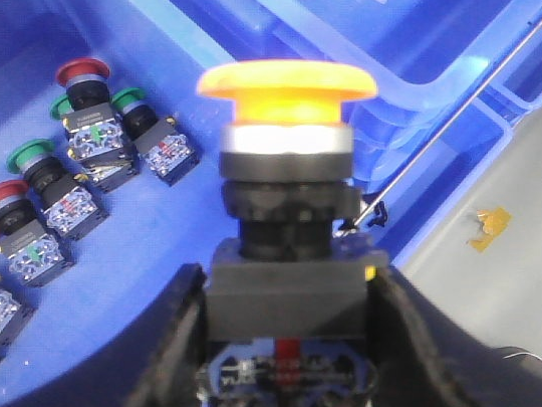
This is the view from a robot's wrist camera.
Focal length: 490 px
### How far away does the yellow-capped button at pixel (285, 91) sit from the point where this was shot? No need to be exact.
About 9 centimetres

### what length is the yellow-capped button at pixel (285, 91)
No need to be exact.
About 4 centimetres

